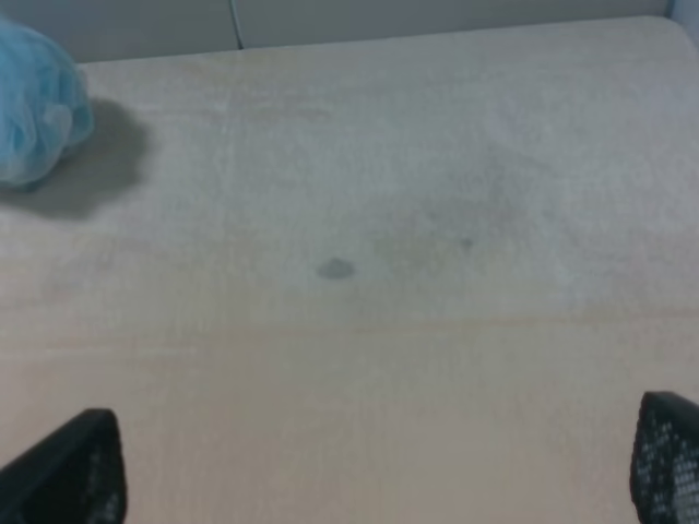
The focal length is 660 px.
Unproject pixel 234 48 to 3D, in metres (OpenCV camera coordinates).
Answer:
(-0.120, -0.220, 0.686)

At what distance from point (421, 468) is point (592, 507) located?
0.299 ft

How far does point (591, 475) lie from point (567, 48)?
448 mm

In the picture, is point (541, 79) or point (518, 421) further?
point (541, 79)

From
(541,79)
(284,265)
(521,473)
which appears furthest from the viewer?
(541,79)

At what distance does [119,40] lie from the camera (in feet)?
2.198

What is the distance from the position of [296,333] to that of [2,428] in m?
0.184

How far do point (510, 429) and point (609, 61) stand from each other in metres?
0.415

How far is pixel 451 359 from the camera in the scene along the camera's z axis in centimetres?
42.0

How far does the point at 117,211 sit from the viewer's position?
1.727 feet

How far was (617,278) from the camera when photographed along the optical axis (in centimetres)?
45.9

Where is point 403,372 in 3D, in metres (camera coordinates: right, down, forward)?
(0.032, 0.069, 0.416)

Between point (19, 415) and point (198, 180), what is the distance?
0.740ft

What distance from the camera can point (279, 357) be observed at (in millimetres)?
428

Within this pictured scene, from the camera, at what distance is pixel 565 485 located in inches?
14.28

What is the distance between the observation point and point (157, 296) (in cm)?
46.7

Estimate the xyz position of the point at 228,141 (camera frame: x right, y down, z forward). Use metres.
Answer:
(-0.107, -0.106, 0.581)

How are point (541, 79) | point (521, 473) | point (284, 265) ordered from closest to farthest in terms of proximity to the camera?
point (521, 473), point (284, 265), point (541, 79)

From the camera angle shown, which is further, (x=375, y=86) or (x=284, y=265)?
(x=375, y=86)

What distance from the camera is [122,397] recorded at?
0.414 metres

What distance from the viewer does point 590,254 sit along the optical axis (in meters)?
0.475

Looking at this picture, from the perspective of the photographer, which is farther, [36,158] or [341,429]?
[36,158]

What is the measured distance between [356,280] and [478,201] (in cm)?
12.3
